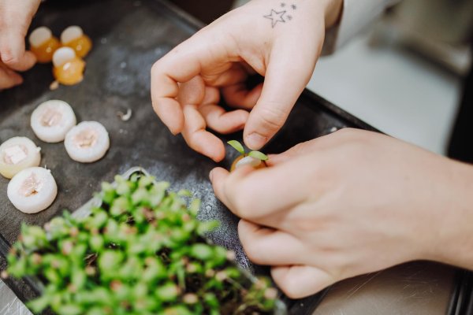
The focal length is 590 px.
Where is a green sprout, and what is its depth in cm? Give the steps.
Pixel: (250, 153)
Edges: (227, 142), (267, 159)
Span in the image = √((267 - 227)² + (159 - 142)²) = 43 px
Real span ≈ 2.6 cm
Distance = focal length · real span / span in the image = 590 · 2.6 / 43 = 35.7 cm
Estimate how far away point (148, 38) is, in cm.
46.1
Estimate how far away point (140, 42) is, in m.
0.459
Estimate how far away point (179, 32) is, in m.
0.462
